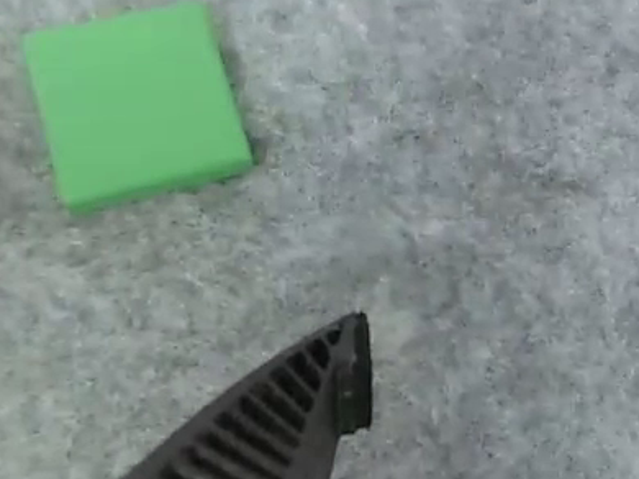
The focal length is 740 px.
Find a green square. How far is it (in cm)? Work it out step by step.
Pixel: (136, 104)
Edges: (43, 124), (228, 83)
Size in pixels = sqrt((228 - 43)**2 + (124 - 83)**2) = 189 px
True size ~ 3.5 cm
Depth = focal length * true size / size in pixels = 740 * 3.5 / 189 = 13.7 cm
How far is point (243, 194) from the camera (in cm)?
15.3
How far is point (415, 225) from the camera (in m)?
0.160
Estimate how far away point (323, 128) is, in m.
0.161
